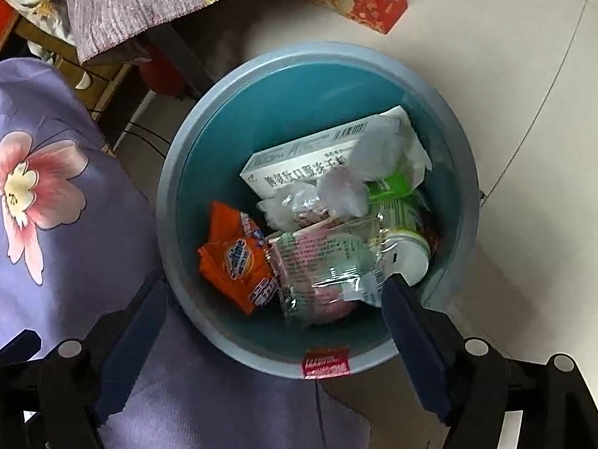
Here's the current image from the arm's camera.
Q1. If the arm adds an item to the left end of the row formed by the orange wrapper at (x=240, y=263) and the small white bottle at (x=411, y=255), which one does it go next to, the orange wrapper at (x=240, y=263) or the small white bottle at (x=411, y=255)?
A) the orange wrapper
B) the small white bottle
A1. A

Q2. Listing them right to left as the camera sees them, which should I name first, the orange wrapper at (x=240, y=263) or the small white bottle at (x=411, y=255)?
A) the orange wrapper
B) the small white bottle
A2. B

